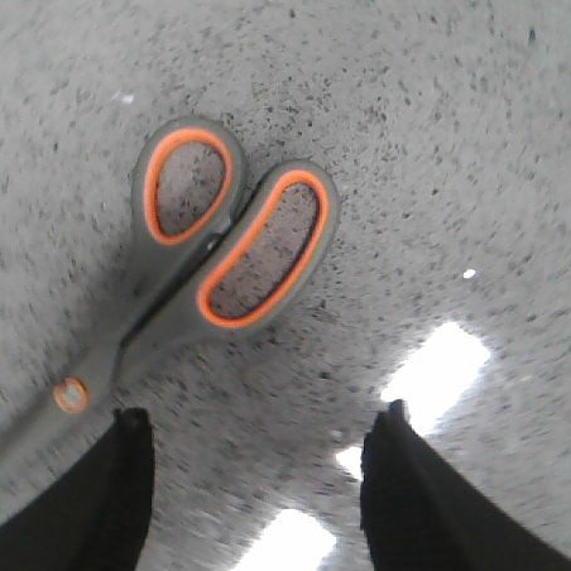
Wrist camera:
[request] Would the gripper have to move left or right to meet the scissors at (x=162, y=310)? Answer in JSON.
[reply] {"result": "left"}
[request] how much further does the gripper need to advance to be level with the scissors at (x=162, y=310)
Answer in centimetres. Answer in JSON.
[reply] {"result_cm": 11.2}
